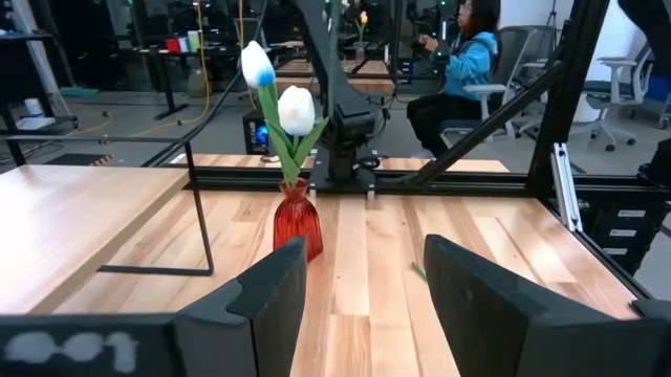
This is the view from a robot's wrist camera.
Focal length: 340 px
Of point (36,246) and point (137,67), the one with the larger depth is point (137,67).
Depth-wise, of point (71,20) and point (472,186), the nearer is point (472,186).
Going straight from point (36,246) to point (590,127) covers 4.34 meters.
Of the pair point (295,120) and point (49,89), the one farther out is point (49,89).
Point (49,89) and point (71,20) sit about 1.08 meters from each other.
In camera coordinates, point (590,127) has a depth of 3.46 meters.
